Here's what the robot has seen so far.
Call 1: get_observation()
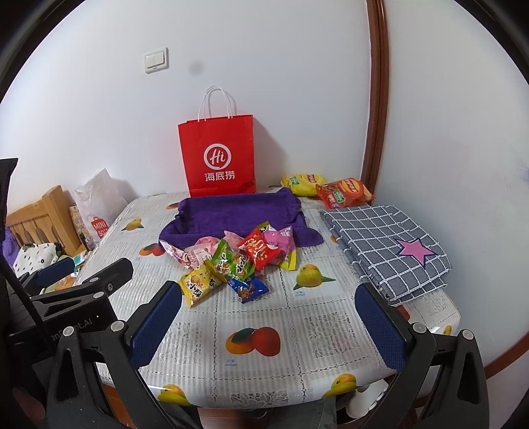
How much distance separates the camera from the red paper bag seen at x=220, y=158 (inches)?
23.3
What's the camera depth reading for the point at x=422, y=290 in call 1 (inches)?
12.6
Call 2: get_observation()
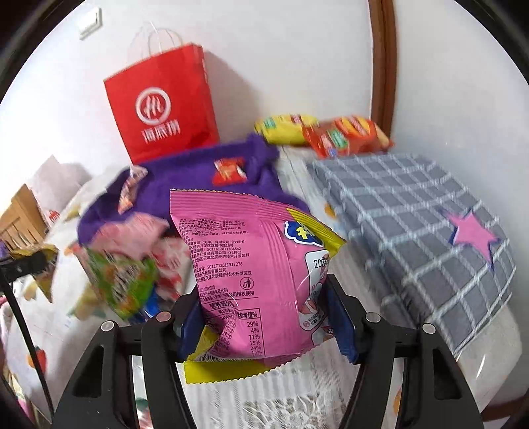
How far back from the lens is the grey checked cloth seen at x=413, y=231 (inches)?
7.2
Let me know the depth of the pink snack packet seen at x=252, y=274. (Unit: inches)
3.4
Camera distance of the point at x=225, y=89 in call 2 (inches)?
17.0
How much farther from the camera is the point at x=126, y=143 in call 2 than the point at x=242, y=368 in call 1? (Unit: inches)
5.6
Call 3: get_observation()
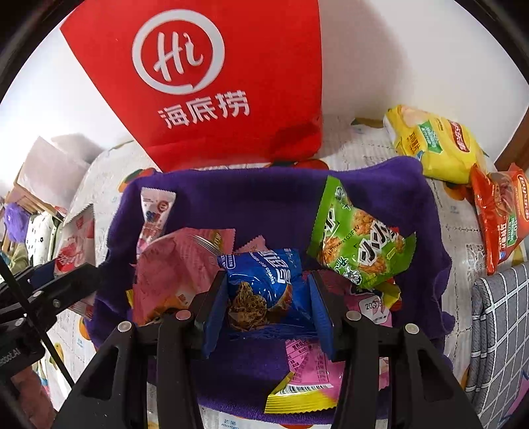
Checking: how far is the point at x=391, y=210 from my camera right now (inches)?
6.7
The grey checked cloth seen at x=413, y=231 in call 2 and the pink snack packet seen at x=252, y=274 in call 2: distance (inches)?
7.6
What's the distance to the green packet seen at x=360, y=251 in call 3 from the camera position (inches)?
4.3
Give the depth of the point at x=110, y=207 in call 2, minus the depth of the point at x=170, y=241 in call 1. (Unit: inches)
-5.5
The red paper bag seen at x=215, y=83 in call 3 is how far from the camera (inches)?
5.4
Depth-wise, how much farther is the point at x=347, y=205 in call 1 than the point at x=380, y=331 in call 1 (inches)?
20.8
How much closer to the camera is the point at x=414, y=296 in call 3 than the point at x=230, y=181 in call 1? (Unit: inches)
20.1
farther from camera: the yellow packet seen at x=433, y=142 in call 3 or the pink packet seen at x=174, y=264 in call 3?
yellow packet
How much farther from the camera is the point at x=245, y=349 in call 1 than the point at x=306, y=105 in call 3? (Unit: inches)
4.3
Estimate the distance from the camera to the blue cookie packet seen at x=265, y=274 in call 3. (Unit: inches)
4.3
